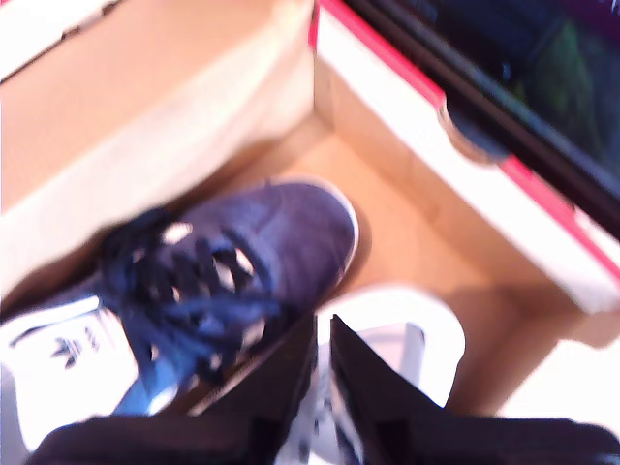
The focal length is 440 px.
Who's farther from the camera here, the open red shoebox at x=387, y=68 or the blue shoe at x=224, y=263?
the blue shoe
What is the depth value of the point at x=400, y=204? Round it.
0.31 m
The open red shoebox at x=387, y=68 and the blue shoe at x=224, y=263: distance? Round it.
0.13 m
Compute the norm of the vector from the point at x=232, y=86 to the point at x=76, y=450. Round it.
0.22 m
